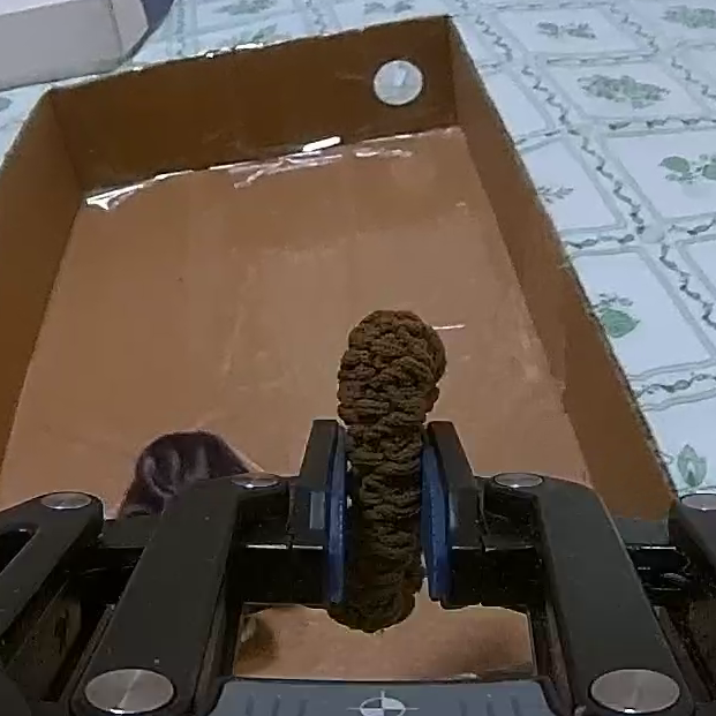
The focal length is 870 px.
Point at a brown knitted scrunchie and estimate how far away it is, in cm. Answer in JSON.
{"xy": [391, 396], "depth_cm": 12.8}
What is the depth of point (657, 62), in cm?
49.8
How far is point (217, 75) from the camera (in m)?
0.42
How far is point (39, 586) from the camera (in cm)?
7.0
